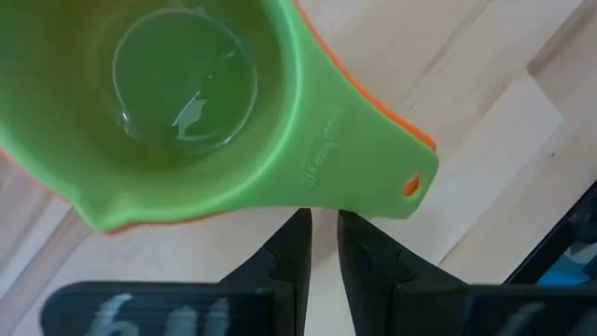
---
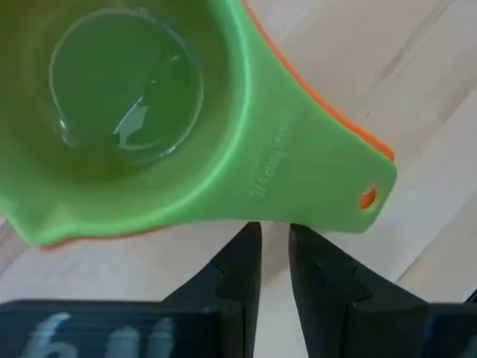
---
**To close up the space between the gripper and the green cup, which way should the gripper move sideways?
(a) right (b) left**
b

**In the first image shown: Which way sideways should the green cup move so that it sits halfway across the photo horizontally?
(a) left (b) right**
b

